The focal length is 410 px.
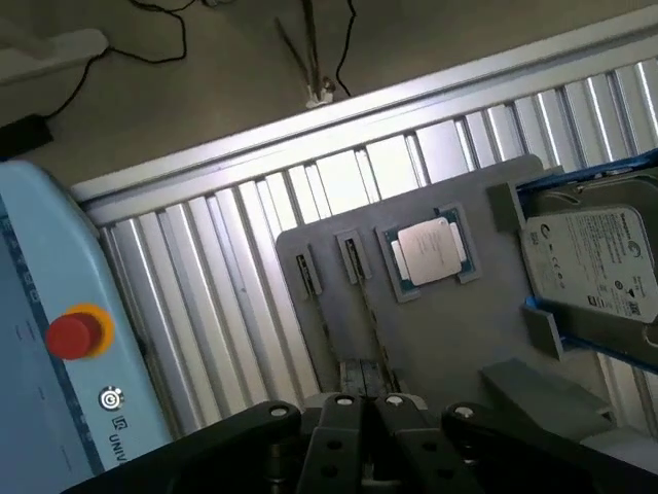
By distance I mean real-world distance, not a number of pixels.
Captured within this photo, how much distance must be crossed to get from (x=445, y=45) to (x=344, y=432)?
1223 mm

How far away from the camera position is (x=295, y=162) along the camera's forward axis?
309 mm

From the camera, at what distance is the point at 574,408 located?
0.214m

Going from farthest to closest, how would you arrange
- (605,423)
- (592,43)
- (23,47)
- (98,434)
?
1. (23,47)
2. (592,43)
3. (98,434)
4. (605,423)

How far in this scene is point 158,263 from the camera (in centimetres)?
31.4

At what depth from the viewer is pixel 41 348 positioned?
0.277 metres

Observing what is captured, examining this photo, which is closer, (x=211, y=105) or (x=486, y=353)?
(x=486, y=353)

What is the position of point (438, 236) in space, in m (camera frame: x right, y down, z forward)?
(0.078, -0.011, 0.288)

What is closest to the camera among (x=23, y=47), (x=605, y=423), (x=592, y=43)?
(x=605, y=423)

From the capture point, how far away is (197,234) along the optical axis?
0.315 metres

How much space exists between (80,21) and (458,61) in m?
1.069

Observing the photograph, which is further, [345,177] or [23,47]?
[23,47]

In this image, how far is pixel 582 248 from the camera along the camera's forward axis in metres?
0.225

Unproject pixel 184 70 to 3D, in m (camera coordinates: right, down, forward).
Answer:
(-0.406, -0.513, 1.137)

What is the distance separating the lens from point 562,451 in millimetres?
83

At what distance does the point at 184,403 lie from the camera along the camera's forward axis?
315 mm

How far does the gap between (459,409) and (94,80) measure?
136.1 cm

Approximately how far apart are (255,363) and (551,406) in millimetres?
203

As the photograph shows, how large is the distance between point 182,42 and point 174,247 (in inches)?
41.28

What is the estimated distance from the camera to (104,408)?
27.3 cm

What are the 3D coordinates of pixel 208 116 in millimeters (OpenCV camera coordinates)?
(-337, -380, 1134)

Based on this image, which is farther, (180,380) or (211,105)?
(211,105)

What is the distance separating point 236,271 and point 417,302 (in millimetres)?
140
